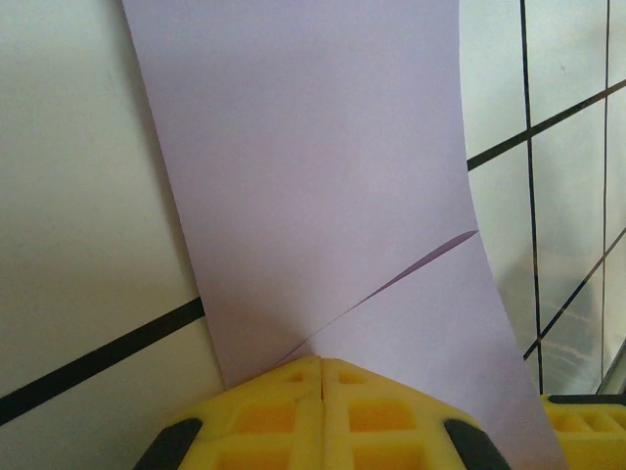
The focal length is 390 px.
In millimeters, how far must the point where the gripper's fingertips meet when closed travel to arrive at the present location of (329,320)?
14

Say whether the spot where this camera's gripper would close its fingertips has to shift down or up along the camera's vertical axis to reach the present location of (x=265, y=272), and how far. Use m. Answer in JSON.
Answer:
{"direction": "up", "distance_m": 0.027}

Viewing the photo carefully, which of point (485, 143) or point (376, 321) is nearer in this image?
point (376, 321)

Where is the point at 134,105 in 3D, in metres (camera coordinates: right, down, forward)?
(-0.029, -0.022, 0.064)

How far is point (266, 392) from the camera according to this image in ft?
0.241

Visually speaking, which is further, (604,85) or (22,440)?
(604,85)

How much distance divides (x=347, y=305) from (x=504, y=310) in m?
0.089

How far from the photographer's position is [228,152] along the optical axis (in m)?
0.075

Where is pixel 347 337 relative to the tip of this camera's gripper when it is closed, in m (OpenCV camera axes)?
(0.008, -0.008, 0.008)

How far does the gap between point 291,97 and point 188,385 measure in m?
0.063

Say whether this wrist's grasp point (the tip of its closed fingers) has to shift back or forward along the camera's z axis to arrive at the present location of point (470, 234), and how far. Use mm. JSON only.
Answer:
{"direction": "forward", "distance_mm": 43}

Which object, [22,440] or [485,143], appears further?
[485,143]

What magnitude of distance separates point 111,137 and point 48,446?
51mm

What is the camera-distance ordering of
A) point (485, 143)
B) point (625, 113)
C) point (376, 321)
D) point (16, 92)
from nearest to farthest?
point (16, 92) < point (376, 321) < point (485, 143) < point (625, 113)

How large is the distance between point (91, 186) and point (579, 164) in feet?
0.731

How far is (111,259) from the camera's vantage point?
6.4 cm

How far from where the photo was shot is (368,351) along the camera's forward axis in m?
0.107

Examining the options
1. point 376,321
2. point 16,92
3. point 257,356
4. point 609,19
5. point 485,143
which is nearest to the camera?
point 16,92

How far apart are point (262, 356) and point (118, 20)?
69mm

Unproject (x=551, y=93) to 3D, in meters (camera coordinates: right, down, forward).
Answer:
(0.104, -0.063, 0.167)

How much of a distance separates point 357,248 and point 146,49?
0.210ft

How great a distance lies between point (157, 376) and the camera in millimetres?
72

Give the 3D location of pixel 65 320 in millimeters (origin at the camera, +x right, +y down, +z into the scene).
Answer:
(-39, 13, 61)

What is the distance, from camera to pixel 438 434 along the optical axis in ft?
0.197

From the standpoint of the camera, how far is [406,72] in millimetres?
106

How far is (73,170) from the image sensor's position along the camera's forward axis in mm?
60

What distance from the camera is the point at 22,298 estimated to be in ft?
0.188
